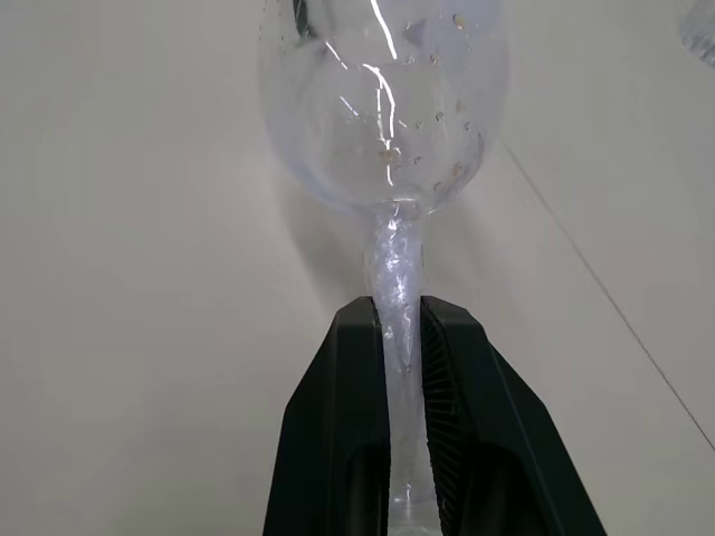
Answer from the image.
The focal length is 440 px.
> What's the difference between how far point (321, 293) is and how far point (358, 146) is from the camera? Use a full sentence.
The offset in depth of point (321, 293) relative to point (358, 146) is 5.2cm.
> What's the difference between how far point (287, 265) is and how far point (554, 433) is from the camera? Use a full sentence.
The offset in depth of point (287, 265) relative to point (554, 433) is 11.8cm.
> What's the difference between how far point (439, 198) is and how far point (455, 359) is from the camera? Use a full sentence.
The offset in depth of point (439, 198) relative to point (455, 359) is 5.5cm.
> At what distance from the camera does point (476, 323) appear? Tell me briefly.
The depth of point (476, 323) is 7.8cm.
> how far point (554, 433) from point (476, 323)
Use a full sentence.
A straight line from point (554, 433) to point (476, 323) would be 2.2cm long.
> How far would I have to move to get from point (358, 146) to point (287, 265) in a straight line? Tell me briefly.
A string stretched from point (358, 146) to point (287, 265) would measure 6.9cm.
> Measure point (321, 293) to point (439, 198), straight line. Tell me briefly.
The straight-line distance between point (321, 293) and point (439, 198) is 7.0cm.
